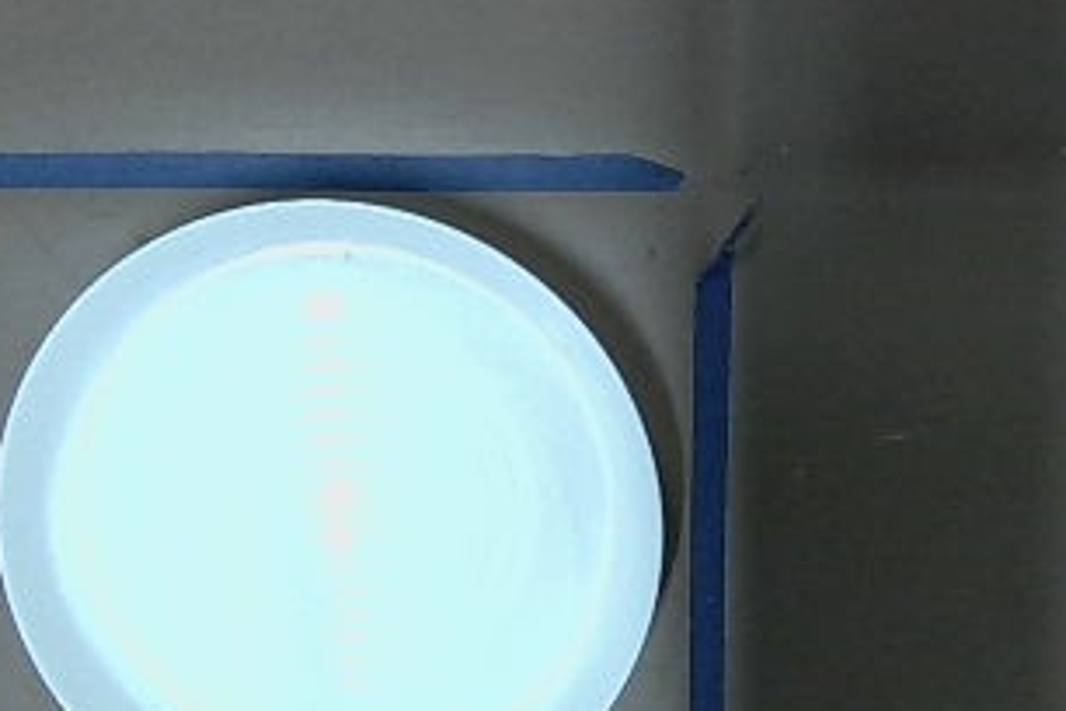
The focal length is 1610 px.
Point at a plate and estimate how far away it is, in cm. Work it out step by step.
Position in the image: (332, 500)
Edge pixels: (3, 435), (654, 603)
Size in pixels = √((654 − 3)² + (603 − 435)²) = 672 px
Physical size ≈ 18.5 cm
Distance from the camera = focal length × physical size ÷ size in pixels = 1610 × 18.5 ÷ 672 = 44.3 cm
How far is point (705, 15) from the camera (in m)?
0.428
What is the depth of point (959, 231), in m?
0.436
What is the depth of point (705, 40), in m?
0.429
